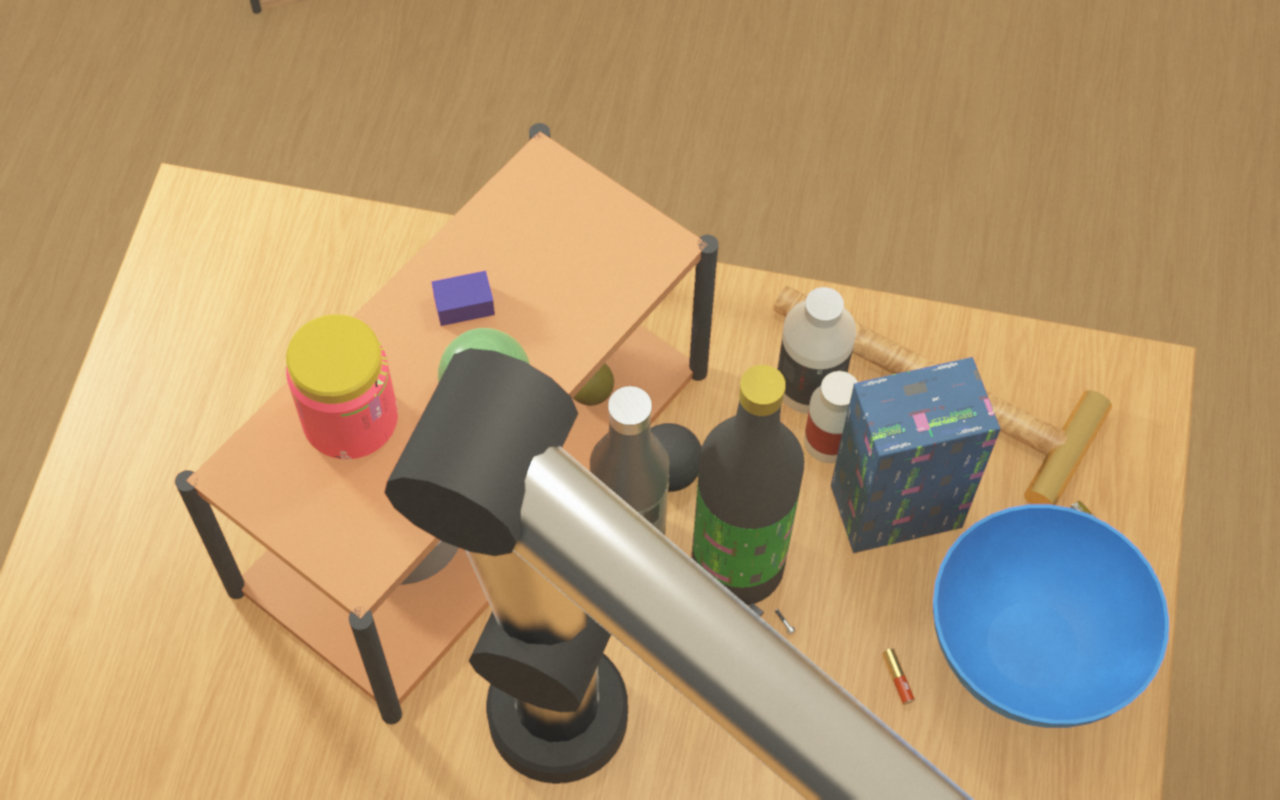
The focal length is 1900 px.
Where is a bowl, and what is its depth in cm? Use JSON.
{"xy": [1050, 616], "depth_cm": 151.2}
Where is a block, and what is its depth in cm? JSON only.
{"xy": [463, 298], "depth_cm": 139.1}
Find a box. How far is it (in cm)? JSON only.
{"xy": [913, 453], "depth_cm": 139.4}
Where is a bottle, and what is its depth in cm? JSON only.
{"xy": [828, 416], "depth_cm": 151.8}
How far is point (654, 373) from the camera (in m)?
1.603
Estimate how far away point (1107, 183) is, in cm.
270.4
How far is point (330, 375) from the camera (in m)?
1.273
